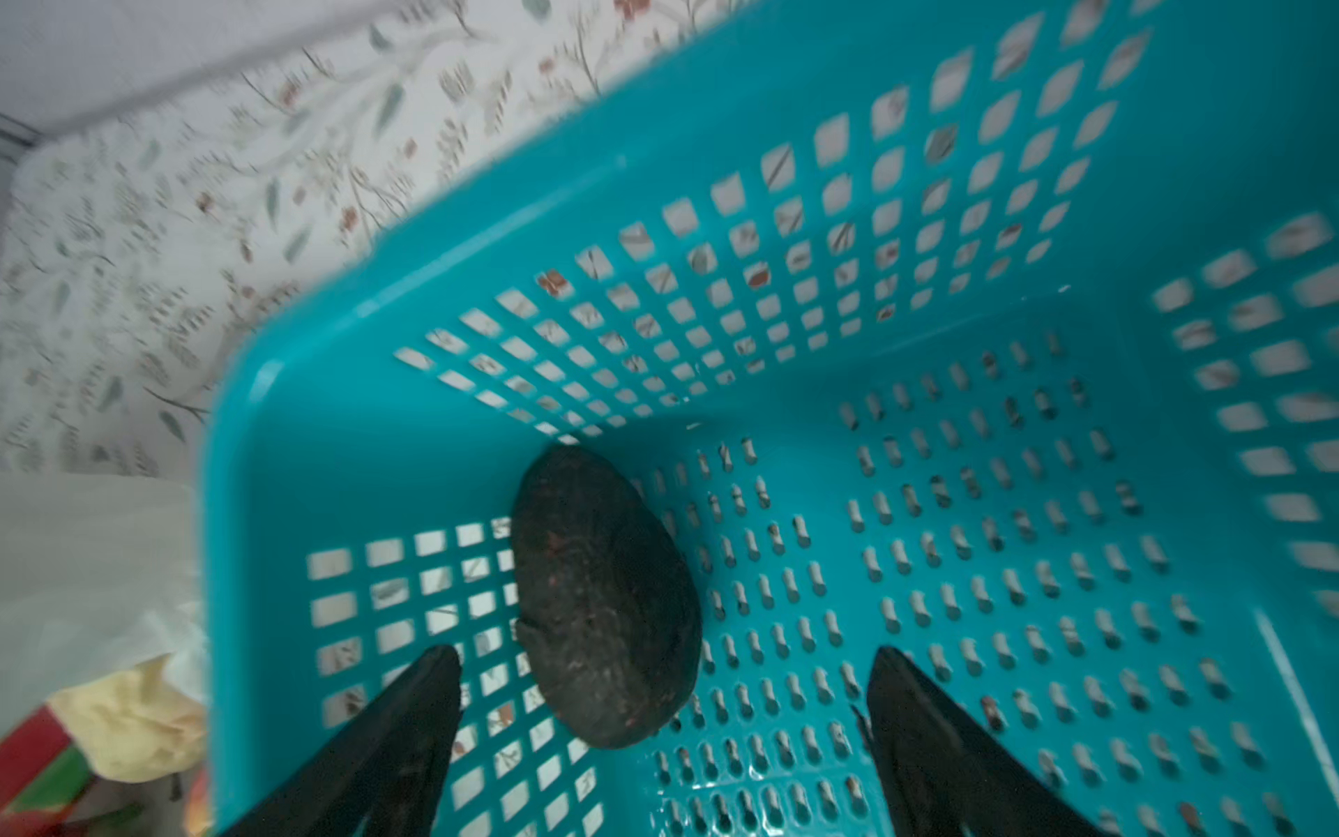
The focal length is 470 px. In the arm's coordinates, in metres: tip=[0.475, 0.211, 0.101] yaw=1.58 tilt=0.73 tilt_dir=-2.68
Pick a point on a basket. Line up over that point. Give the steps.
Basket: pixel (913, 277)
Spot straight below the gripper: (738, 598)
Offset right in the picture ≈ 0.059 m
Offset up in the picture ≈ 0.089 m
Picture right, in the arm's axes = (cos(yaw), sin(yaw)) = (cos(1.58), sin(1.58)) = (-0.009, 1.000)
Picture up, in the arm's axes = (-sin(yaw), cos(yaw)) = (-1.000, -0.009)
Move = offset right * picture right + offset up * picture up = 0.059 * (-0.009, 1.000) + 0.089 * (-1.000, -0.009) = (-0.090, 0.058) m
Target = tip + move = (0.475, 0.211) + (-0.090, 0.058) = (0.385, 0.269) m
Length of the move = sqrt((-0.090)^2 + 0.058^2) = 0.107 m
Lined up already (within 0.02 m)? 0.107 >= 0.02, so no
